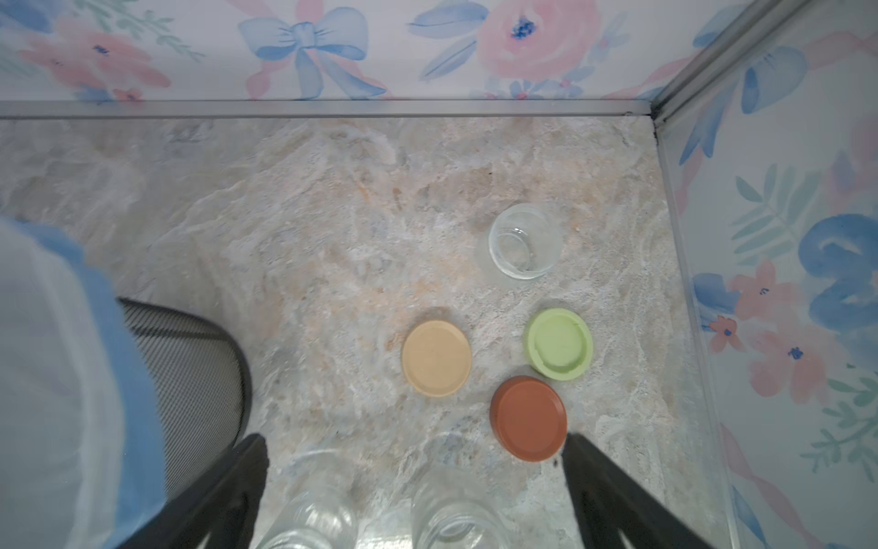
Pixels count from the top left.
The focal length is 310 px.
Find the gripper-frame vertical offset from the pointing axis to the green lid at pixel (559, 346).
down: 153 millimeters
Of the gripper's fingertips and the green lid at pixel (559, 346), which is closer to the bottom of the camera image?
the gripper's fingertips
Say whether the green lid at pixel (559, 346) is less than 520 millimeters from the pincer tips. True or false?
true
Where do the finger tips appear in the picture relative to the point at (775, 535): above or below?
above
